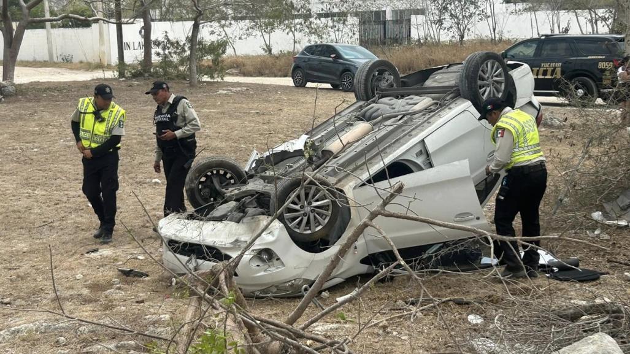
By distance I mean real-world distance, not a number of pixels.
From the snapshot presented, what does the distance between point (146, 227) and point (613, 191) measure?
5.05 metres

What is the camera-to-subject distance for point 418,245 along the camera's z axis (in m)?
5.54

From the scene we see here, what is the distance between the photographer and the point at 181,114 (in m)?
7.06

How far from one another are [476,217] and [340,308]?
50.7 inches

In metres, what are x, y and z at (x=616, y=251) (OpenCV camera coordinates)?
(2.74, 0.68, 6.18)

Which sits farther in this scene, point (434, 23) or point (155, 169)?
point (434, 23)

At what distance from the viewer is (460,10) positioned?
98.4 feet

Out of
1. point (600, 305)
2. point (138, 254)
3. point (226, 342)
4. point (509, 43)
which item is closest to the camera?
point (226, 342)

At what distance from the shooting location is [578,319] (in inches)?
161

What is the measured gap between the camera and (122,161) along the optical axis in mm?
10648

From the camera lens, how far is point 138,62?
21266 millimetres

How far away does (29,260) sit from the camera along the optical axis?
21.5 feet

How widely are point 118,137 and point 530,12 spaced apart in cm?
2735

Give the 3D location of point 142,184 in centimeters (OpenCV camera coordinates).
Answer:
(-240, 10, 945)

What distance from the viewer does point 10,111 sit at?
1469cm

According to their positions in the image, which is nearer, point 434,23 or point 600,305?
point 600,305

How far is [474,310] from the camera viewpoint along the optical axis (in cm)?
480

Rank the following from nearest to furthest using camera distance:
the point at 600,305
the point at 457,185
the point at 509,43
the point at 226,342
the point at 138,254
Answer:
the point at 226,342 → the point at 600,305 → the point at 457,185 → the point at 138,254 → the point at 509,43

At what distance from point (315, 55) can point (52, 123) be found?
8951mm

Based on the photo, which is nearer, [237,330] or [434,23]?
[237,330]

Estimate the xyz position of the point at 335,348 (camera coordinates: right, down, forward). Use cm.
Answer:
(10, 83, 328)

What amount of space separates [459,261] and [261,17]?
18043 mm

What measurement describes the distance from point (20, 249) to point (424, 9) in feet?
88.5
